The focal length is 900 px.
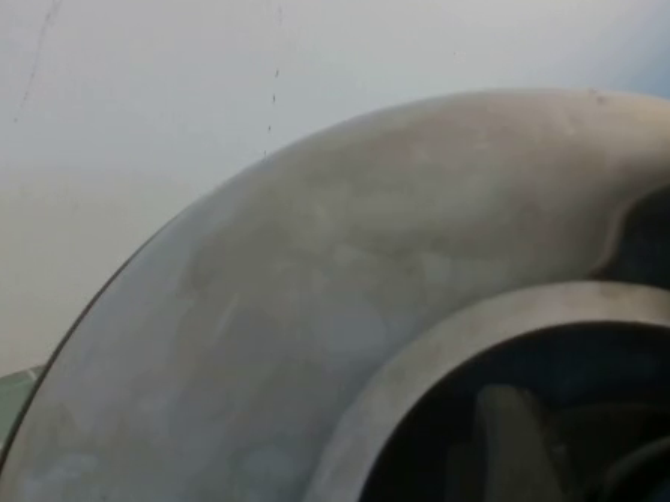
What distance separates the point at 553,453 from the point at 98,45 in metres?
0.37

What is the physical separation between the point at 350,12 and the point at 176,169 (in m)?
0.13

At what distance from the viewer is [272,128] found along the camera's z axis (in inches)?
20.72

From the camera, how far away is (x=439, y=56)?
572mm

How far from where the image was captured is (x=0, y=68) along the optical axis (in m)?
0.40

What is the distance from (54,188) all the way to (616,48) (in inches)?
18.19

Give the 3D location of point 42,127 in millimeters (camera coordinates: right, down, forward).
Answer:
(-140, -59, 431)

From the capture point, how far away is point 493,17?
0.58 m

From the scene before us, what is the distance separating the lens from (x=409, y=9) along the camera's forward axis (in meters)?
0.52

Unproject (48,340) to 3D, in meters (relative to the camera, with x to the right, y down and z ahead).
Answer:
(-0.168, 0.052, 0.531)

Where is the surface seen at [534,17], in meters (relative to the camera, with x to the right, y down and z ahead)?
(0.133, -0.157, 0.610)

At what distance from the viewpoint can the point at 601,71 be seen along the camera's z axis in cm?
72.9

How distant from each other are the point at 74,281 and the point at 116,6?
17.2 cm

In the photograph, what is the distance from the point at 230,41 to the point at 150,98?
5.0 cm

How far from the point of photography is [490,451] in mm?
96

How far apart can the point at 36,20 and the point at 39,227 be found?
4.86 inches

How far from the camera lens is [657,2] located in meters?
0.70

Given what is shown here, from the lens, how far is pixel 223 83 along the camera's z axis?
47.9 centimetres
